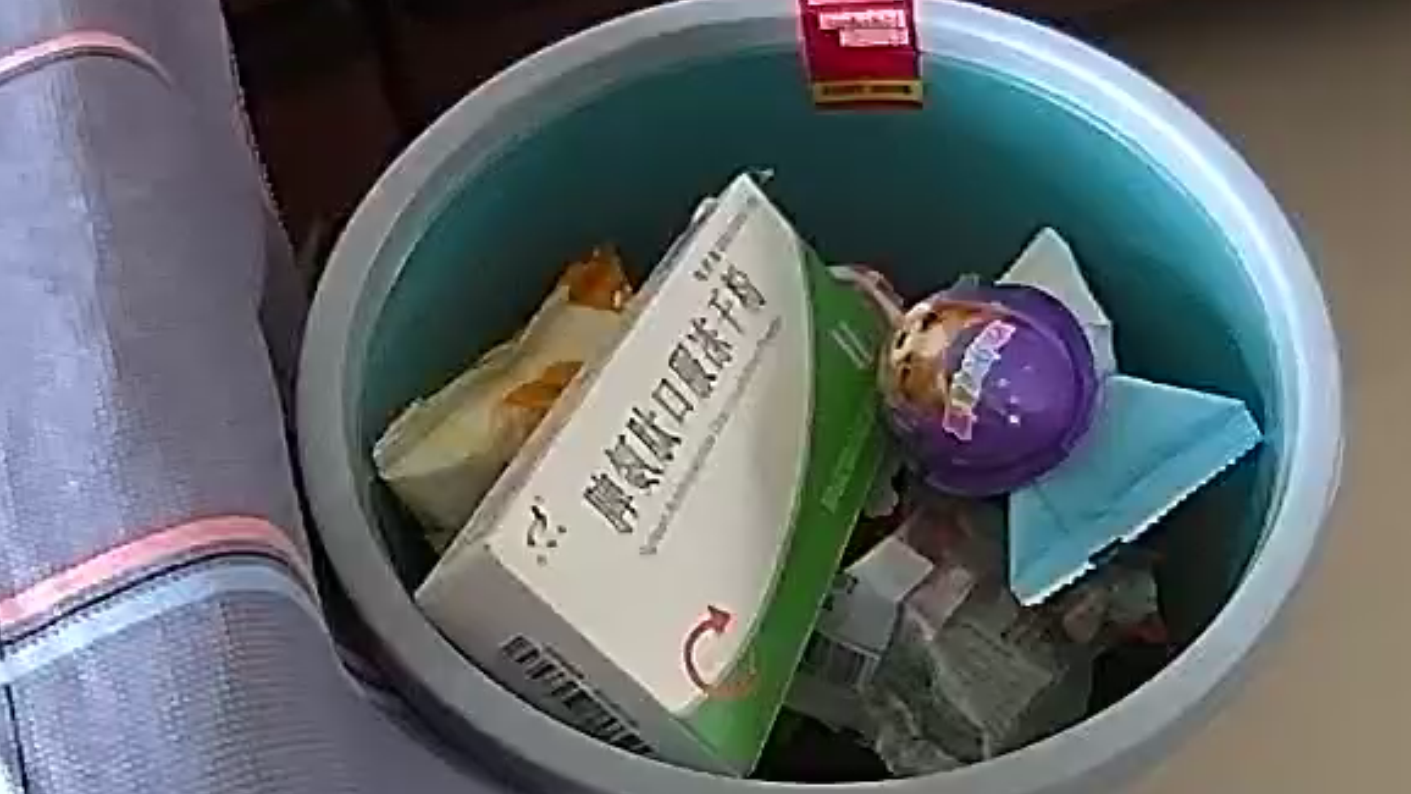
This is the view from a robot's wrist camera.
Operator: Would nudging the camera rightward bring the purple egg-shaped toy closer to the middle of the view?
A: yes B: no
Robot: A: yes
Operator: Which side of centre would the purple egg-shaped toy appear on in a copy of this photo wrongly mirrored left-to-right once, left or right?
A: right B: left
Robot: B: left
